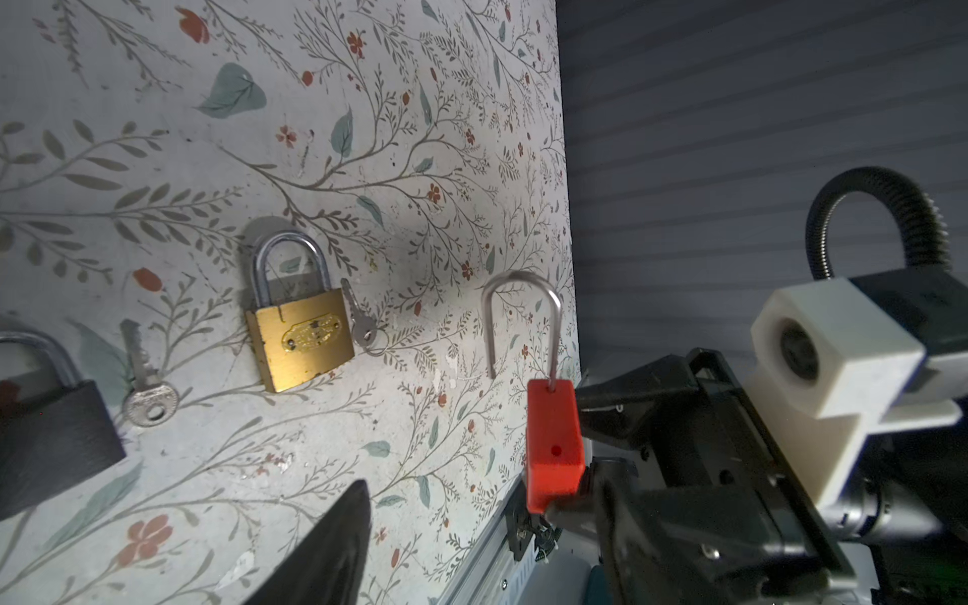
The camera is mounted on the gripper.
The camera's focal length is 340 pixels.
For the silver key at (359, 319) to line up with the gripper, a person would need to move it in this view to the right.
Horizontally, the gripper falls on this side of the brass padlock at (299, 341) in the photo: right
